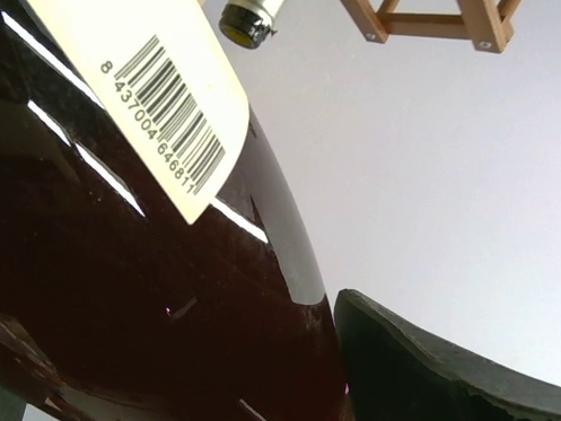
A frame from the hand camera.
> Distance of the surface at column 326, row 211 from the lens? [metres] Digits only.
0.553
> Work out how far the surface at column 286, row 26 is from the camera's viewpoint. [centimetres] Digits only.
54.5
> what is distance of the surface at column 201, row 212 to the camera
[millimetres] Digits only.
76
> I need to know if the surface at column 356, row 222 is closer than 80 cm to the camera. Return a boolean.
True
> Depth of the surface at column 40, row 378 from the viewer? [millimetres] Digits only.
76
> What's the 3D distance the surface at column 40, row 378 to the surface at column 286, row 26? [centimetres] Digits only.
52.5
